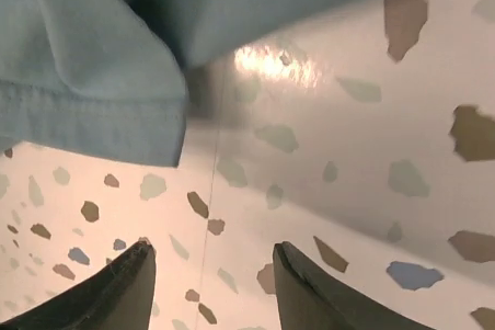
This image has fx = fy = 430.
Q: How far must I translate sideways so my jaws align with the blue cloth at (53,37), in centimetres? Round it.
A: Roughly 5cm to the left for the blue cloth.
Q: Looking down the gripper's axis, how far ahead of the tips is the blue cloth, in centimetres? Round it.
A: That'd be 5cm.
